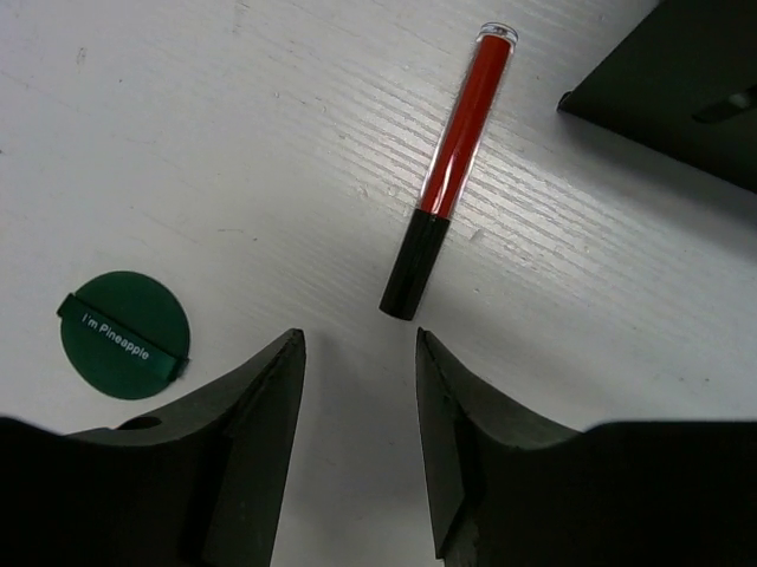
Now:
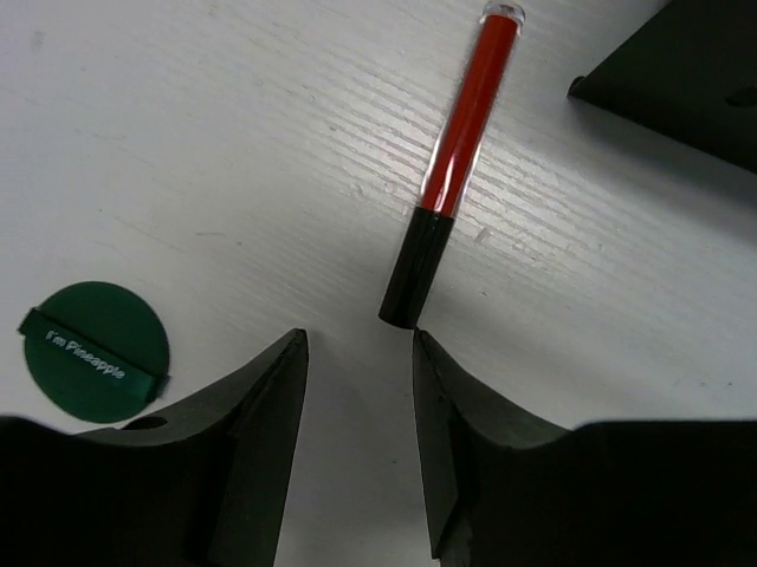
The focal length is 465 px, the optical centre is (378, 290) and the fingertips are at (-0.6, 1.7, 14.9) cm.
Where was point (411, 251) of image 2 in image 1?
[410, 249]
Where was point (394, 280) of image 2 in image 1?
[394, 275]
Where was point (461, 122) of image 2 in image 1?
[458, 133]
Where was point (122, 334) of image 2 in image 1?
[148, 319]
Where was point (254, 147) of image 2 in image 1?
[271, 152]
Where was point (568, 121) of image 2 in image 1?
[558, 132]
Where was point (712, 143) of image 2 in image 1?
[690, 155]
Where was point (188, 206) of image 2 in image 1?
[210, 204]
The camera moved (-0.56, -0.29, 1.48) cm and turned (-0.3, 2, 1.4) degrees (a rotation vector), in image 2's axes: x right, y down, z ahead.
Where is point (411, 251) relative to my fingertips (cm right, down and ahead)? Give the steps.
In image 1: (410, 249)
Lens distortion: small
Without the rotation = (410, 249) rotated by (0.3, -2, -1.4) degrees = (393, 246)
Disparity in x = 393 - 411 = -18 px
Pixels from centre = 393 - 378 = 15 px
Depth = (focal length · move right - pixels from centre · move ahead) / disparity = (465 · (-0.56) - 15 · 1.48) / (-18) = (-260.4 - 22.2) / (-18) = -282.6 / (-18) = 15.7 cm
Right of the camera = (x - centre x) · depth / focal length = (411 - 378) · 15.7 / 465 = 1.1 cm
Down from the camera = (y - centre y) · depth / focal length = (251 - 290) · 15.7 / 465 = -1.3 cm
From the fingertips = (right, down, depth) - fingertips = (1.1, -1.3, 15.7) - (-0.6, 1.7, 14.9) = (1.7, -3.0, 0.8) cm
Between the fingers? no
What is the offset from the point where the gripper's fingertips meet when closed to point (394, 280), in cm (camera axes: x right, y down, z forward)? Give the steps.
In image 1: (394, 275)
Lens distortion: small
Without the rotation = (394, 275) rotated by (0.3, -2, -1.4) degrees = (377, 272)
Disparity in x = 377 - 394 = -17 px
Pixels from centre = 377 - 378 = -1 px
Depth = (focal length · move right - pixels from centre · move ahead) / disparity = (465 · (-0.56) - (-1) · 1.48) / (-17) = (-260.4 - (-1.48)) / (-17) = -258.92 / (-17) = 15.2 cm
Right of the camera = (x - centre x) · depth / focal length = (394 - 378) · 15.2 / 465 = 0.5 cm
Down from the camera = (y - centre y) · depth / focal length = (280 - 290) · 15.2 / 465 = -0.3 cm
From the fingertips = (right, down, depth) - fingertips = (0.5, -0.3, 15.2) - (-0.6, 1.7, 14.9) = (1.1, -2.0, 0.3) cm
Between the fingers? no
